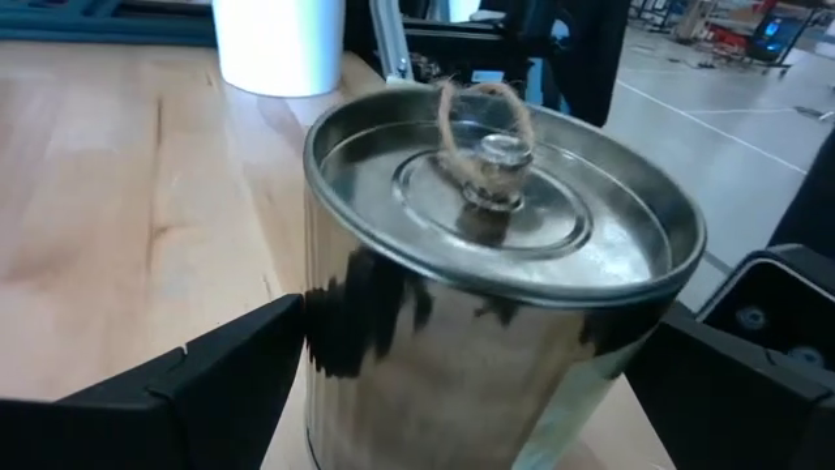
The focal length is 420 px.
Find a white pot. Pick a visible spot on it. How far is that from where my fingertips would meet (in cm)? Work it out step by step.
Where the fingertips would meet: at (460, 313), depth ≈ 11.0 cm
White pot: at (278, 47), depth ≈ 30.3 cm
Ahead = object depth - fingertip depth = 30.3 - 11.0 = 19.3 cm
Right of the fingertips ≈ -11.3 cm
Down from the fingertips ≈ -15.8 cm
Straight-line distance = √(ahead² + right² + down²) = √(19.3² + (-11.3)² + (-15.8)²) = 27.4 cm
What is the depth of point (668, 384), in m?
0.085
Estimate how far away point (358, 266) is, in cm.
6.8
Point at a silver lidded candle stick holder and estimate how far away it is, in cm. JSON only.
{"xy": [522, 313], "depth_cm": 6.1}
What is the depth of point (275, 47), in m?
0.302
